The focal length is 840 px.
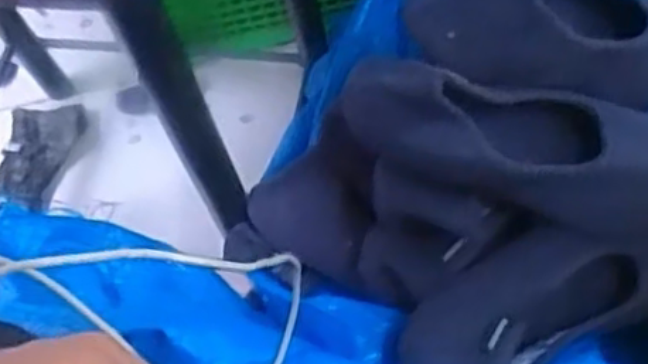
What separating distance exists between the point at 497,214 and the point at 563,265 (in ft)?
0.185

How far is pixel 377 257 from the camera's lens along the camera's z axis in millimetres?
571

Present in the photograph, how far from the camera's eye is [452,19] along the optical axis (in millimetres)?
496

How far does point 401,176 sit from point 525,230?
0.101 metres

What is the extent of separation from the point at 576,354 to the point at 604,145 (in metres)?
0.141

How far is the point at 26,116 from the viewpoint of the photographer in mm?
998

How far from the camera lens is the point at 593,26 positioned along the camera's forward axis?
53.6 cm

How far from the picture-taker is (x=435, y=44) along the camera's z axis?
1.667ft

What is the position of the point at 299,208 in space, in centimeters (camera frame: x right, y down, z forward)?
(-1.7, 2.0, 62.5)

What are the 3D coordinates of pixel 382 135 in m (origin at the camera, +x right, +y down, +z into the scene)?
(0.036, -0.029, 0.516)

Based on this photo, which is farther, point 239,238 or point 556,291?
point 239,238

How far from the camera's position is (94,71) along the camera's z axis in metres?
0.986

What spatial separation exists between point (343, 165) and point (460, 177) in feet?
0.345

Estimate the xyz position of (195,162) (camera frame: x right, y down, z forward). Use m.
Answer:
(-0.087, -0.014, 0.590)

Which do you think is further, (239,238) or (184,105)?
(239,238)

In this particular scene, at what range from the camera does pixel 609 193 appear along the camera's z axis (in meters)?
0.536

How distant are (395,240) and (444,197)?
4.8 centimetres

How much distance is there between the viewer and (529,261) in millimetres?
555

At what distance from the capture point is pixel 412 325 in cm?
54.2

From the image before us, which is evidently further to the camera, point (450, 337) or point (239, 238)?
point (239, 238)

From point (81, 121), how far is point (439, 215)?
57.0cm
